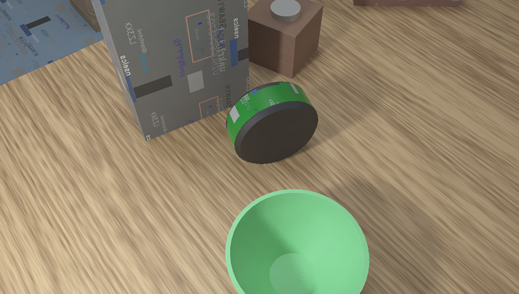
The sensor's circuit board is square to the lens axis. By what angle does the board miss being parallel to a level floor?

37°

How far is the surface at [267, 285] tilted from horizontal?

49°

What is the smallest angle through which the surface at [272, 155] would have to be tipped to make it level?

90°

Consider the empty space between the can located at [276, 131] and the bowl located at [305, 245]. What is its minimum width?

6 centimeters

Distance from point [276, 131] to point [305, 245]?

11 centimeters

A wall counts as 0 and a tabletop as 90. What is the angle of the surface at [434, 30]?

90°

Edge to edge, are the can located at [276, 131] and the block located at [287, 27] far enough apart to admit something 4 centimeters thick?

yes

